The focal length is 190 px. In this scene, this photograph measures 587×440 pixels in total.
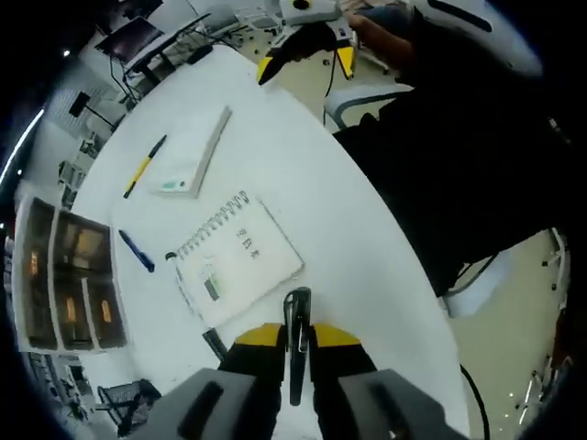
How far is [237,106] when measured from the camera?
0.229 m

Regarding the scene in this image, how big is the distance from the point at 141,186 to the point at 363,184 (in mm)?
337

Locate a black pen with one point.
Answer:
(297, 307)

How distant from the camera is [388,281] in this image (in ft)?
0.470

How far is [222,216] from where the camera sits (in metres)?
0.174

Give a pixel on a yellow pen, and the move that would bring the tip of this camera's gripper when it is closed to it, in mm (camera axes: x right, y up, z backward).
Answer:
[144, 166], offset (-272, 170, -127)

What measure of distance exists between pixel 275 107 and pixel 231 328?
259 millimetres

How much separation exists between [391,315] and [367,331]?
2.4 cm

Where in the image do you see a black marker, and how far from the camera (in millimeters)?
(213,343), 151 millimeters

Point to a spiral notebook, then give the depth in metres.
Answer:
(240, 259), 0.161 metres

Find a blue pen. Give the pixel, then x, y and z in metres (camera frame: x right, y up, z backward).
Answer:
[136,250], at (-0.238, -0.026, -0.211)

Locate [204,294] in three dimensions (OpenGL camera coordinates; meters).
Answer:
(-0.087, -0.058, -0.161)

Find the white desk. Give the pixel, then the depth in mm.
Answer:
[330,211], 166 mm

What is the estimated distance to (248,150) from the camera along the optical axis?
20.1 centimetres

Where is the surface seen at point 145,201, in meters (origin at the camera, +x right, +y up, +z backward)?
(-0.238, 0.050, -0.231)

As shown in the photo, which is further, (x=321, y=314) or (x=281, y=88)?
(x=281, y=88)

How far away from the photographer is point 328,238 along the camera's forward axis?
0.162m

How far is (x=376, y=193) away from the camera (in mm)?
161

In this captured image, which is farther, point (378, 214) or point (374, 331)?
point (378, 214)

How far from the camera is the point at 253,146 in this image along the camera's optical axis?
7.92 inches

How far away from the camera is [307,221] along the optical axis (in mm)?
169

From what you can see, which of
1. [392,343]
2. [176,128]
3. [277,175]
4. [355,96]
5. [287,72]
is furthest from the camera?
[287,72]

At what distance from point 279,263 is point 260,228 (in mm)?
34
